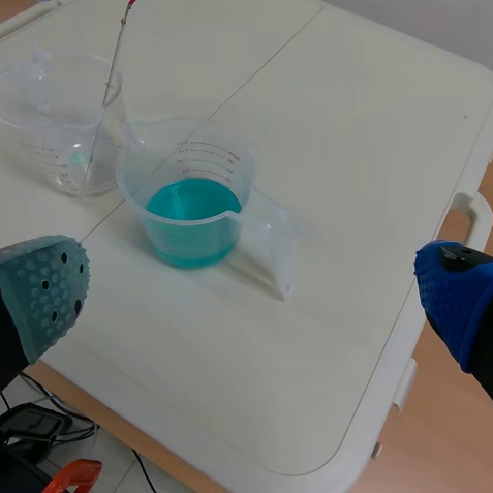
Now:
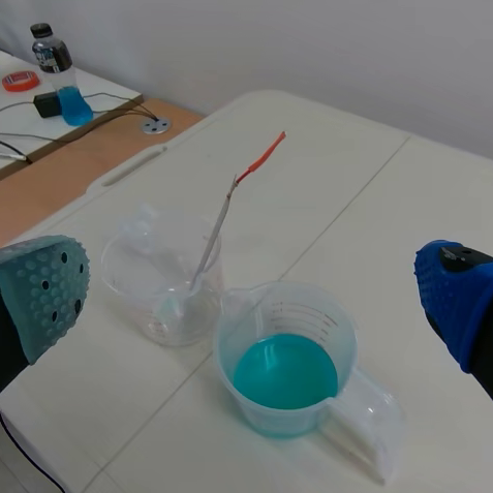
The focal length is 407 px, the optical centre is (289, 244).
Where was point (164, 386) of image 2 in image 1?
[76, 231]
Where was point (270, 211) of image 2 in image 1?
[180, 73]
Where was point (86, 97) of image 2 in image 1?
out of view
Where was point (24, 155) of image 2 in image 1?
out of view
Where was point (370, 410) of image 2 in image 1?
[268, 226]
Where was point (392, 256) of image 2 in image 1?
[300, 117]
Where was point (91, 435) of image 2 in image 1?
hidden
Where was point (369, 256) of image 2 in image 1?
[279, 117]
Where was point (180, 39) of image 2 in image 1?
out of view
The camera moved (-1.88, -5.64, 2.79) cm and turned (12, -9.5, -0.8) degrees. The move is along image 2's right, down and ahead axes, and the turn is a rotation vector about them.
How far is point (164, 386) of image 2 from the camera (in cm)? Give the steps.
In image 1: (76, 231)
Lens distortion: small
Corrected for the turn = (76, 231) rotated by (-12, 9.5, 0.8) degrees = (153, 313)
Shift in y = 313 − 386 = -73 px
Pixels from centre = 313 − 244 = 69 px
Depth = (focal length × move down − pixels from centre × move ahead) / shift = (407 × (-5.64) − 69 × 2.79) / (-73) = (-2295.48 − 192.51) / (-73) = -2487.99 / (-73) = 34.1 cm
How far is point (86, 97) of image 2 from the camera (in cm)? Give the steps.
In image 1: out of view, so can't triangulate
Depth by eye ≈ 105.7 cm
